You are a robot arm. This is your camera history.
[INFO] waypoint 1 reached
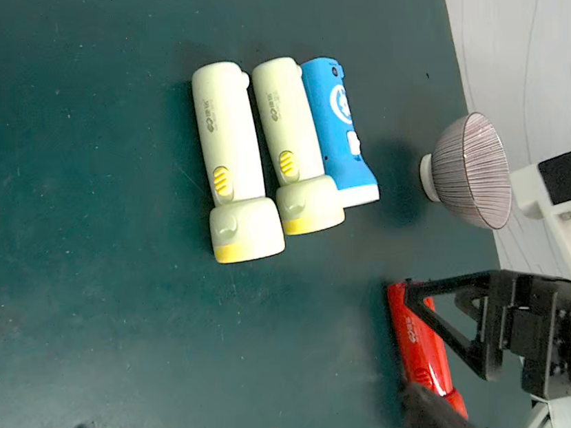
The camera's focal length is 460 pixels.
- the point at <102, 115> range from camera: 255 millimeters
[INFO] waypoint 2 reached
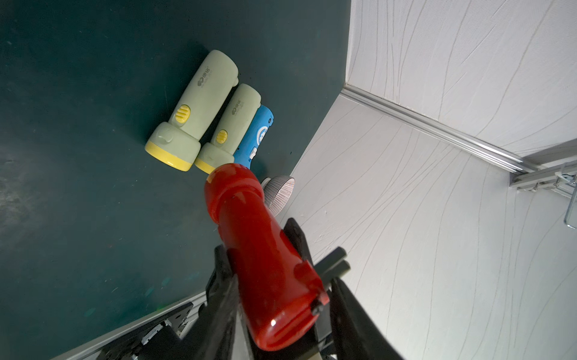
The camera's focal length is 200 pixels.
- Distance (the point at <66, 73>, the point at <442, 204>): 786 millimeters
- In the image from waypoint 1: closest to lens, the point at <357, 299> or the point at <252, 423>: the point at <252, 423>
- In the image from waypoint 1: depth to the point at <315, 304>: 388 millimeters
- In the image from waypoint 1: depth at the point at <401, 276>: 492 millimeters
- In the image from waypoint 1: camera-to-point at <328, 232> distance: 411 millimeters
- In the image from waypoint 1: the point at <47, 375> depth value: 224 millimeters
